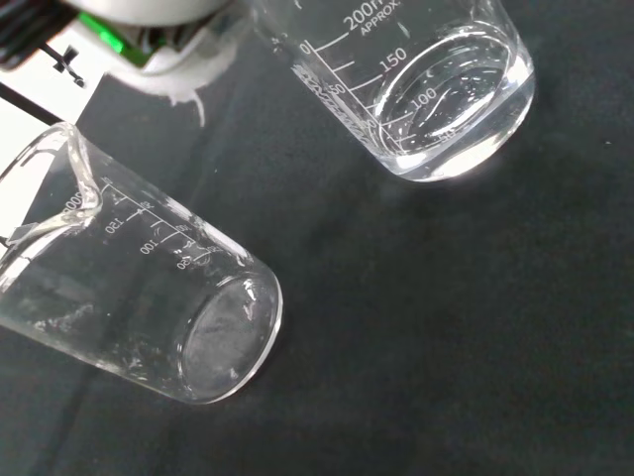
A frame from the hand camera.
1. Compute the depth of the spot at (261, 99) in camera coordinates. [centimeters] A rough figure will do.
34 centimetres
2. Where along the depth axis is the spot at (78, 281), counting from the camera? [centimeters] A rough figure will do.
18 centimetres
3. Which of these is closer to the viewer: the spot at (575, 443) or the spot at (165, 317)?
the spot at (575, 443)
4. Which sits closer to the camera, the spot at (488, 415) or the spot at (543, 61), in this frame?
the spot at (488, 415)
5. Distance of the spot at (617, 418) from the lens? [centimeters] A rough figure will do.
14 centimetres
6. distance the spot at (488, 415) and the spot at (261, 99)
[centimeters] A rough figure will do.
23 centimetres
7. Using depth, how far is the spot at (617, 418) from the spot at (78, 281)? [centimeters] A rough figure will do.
15 centimetres
